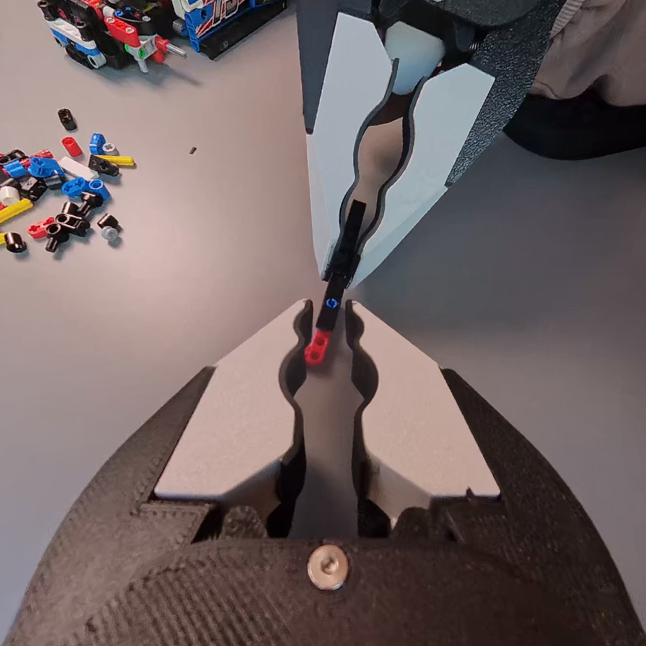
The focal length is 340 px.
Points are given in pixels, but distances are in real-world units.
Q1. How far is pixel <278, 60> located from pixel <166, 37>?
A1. 0.086 meters

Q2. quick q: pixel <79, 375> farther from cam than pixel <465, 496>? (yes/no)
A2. Yes

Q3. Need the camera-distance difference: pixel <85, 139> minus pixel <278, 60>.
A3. -0.048 meters

